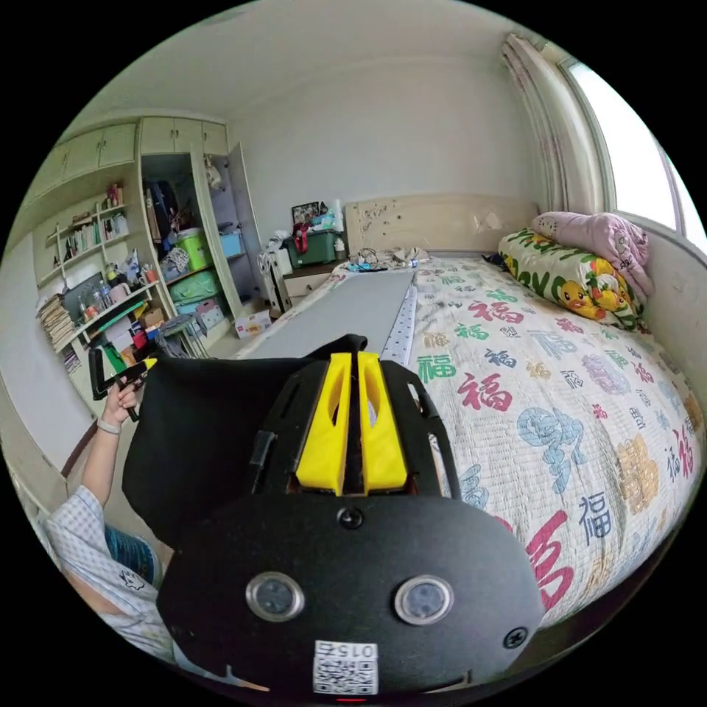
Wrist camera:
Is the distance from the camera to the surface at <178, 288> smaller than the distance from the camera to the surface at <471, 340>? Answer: no
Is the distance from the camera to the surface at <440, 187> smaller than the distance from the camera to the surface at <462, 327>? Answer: no
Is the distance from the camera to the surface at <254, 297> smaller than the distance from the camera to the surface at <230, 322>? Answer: no
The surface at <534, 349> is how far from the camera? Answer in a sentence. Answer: The distance from the camera to the surface at <534, 349> is 0.48m.
